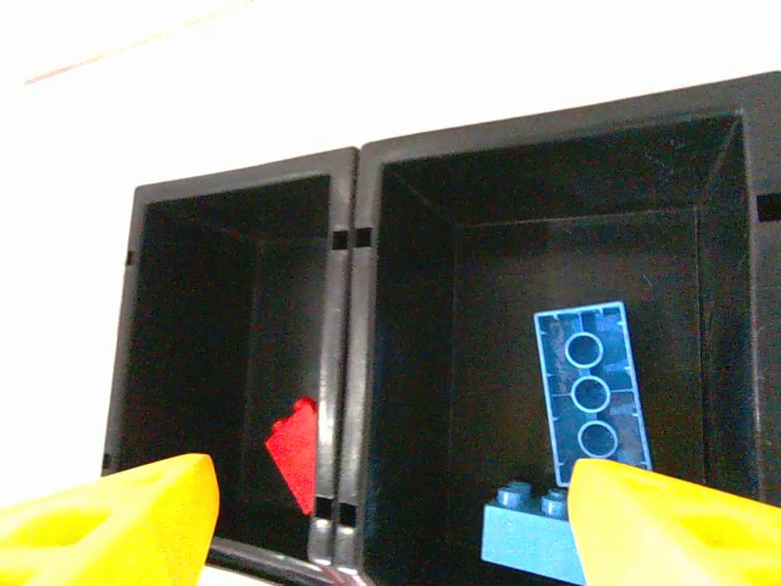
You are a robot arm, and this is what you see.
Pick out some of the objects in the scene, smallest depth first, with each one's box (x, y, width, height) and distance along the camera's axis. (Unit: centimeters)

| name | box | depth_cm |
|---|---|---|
| blue toy brick | [482, 491, 104, 94] | 16.7 |
| blue toy brick | [534, 302, 118, 184] | 17.3 |
| black plastic bin | [334, 73, 447, 512] | 18.6 |
| red toy brick | [265, 398, 52, 117] | 21.6 |
| black plastic bin | [104, 149, 252, 435] | 26.5 |

